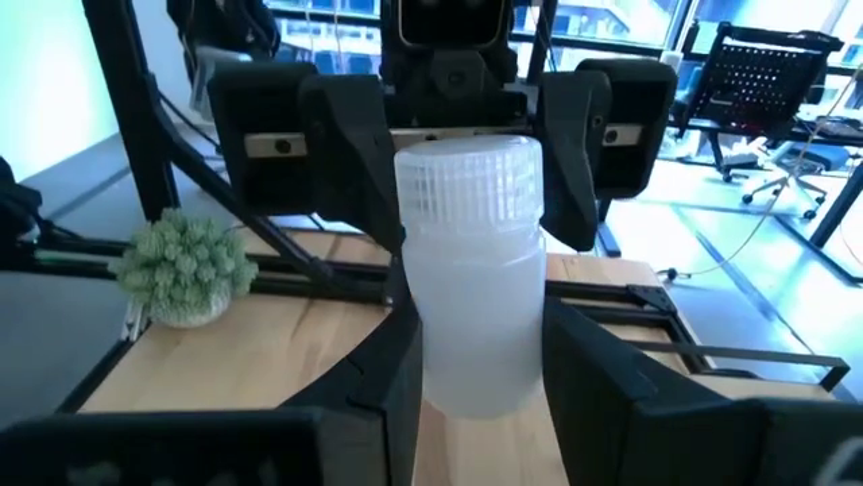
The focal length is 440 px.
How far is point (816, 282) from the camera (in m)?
2.345
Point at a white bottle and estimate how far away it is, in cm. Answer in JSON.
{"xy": [468, 180], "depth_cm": 8.5}
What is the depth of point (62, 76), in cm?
249.3
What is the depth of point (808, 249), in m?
2.653
